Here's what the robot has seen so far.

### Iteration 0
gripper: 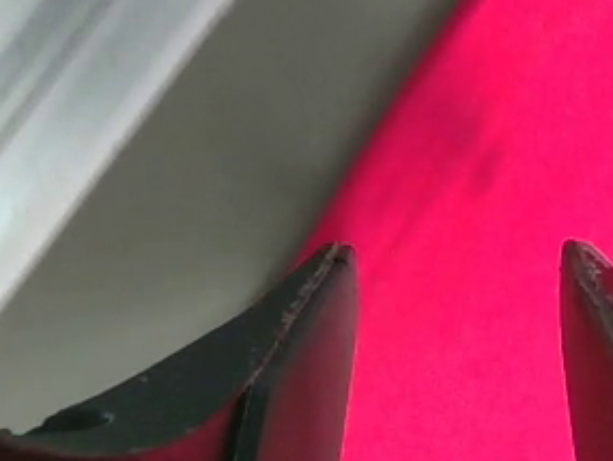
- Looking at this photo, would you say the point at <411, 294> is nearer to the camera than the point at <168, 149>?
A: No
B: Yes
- A
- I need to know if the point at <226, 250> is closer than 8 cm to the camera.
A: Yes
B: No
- B
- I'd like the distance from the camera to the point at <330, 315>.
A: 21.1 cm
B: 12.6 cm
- B

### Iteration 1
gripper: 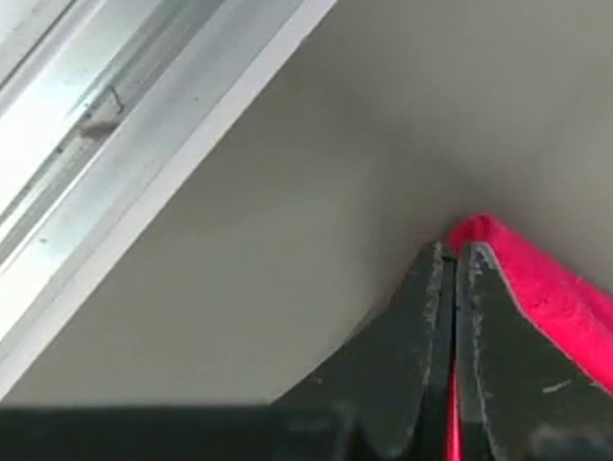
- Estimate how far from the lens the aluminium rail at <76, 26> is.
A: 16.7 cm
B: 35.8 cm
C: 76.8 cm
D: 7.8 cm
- A
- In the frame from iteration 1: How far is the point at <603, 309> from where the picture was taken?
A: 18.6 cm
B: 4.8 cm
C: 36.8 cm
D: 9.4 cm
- A
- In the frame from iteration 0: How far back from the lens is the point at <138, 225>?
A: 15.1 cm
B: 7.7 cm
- A

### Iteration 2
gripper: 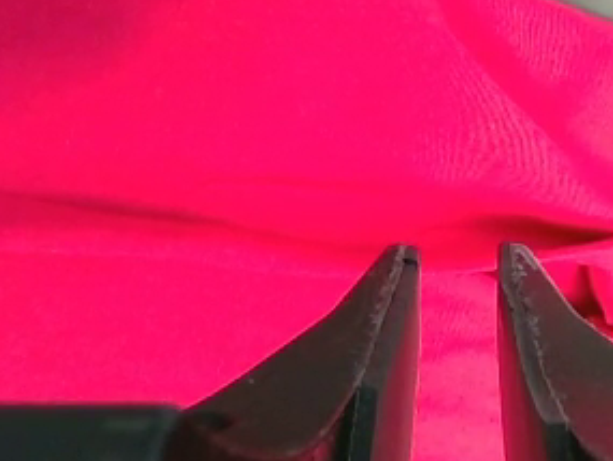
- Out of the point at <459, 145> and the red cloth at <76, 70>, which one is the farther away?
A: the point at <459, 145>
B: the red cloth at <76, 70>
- A
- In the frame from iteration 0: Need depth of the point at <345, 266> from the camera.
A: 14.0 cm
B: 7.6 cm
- A

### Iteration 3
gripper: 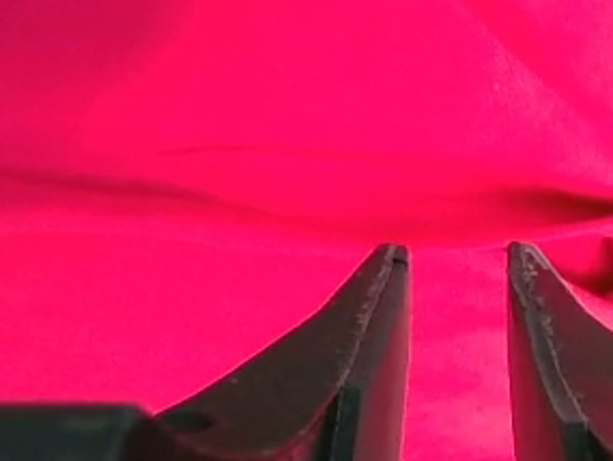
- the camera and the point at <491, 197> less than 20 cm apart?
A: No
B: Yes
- A
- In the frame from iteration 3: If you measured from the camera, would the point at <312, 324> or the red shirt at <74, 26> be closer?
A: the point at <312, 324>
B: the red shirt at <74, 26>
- A
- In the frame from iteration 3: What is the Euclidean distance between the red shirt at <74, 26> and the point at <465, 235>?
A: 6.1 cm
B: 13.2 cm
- B
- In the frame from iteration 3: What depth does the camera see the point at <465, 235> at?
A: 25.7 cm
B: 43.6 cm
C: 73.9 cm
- A
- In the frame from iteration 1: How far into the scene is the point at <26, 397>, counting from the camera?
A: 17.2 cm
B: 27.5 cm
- A
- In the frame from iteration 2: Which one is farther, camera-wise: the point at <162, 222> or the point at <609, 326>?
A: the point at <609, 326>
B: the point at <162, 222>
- A
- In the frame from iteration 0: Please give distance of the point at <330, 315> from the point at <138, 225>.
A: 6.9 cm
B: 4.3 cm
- B
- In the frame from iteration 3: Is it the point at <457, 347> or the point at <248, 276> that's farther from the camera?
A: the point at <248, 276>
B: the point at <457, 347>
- B
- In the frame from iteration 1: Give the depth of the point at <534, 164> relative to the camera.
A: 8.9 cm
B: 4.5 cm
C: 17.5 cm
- C
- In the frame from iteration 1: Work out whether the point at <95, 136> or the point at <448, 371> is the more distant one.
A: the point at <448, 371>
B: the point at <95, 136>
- B
